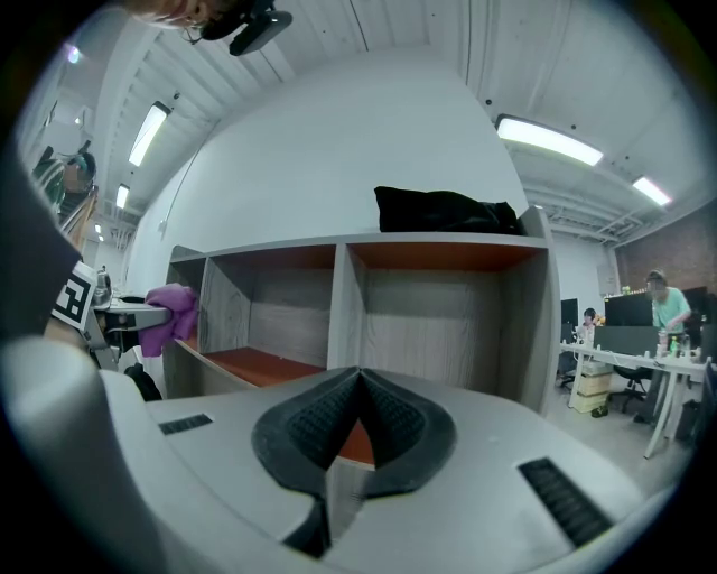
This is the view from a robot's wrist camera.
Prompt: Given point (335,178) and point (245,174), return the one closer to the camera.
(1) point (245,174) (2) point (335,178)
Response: (2)

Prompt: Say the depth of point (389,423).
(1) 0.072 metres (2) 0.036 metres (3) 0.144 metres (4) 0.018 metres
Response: (1)

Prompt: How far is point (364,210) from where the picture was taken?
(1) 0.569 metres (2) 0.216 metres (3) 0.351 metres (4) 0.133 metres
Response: (3)

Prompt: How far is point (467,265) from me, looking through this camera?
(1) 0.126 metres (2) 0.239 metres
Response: (2)

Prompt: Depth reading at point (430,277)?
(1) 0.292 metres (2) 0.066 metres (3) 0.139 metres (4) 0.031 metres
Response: (1)

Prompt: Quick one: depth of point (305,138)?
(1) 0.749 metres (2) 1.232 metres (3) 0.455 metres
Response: (3)

